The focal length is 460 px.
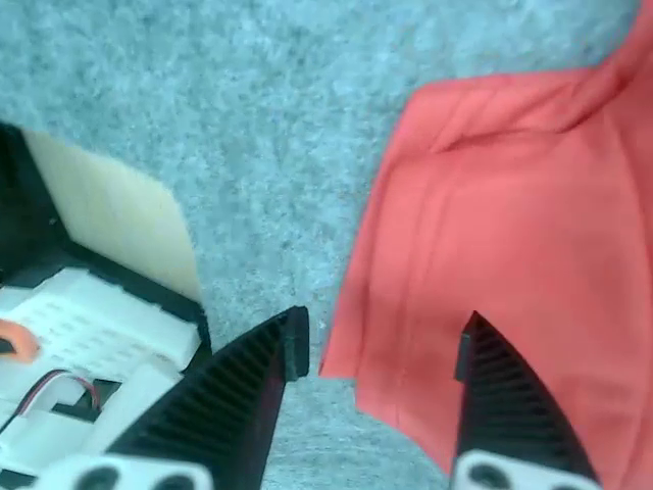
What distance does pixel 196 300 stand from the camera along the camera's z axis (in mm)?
170

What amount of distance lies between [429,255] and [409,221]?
1.3cm

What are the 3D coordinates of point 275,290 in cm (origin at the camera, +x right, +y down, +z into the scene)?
(-2.0, 1.5, 15.5)

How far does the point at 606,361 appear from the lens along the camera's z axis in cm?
14.2

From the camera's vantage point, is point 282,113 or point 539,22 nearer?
point 539,22

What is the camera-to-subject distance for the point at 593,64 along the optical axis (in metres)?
0.102

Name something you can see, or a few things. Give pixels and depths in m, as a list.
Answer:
- beige board (128,212): 0.154 m

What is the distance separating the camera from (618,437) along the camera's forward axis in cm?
15.1

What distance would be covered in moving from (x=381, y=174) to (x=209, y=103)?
0.163 ft

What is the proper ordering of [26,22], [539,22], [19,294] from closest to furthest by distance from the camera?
1. [539,22]
2. [26,22]
3. [19,294]

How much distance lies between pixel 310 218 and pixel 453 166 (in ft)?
0.145

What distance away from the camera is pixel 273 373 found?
0.111 m

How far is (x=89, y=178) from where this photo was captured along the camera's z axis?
149 millimetres

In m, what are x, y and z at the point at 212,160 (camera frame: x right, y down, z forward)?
(-0.036, -0.025, 0.134)

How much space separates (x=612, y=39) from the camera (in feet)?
0.321

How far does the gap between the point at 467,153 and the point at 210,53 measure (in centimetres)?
7.0

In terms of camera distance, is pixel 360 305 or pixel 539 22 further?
pixel 360 305

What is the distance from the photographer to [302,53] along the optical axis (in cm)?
11.2
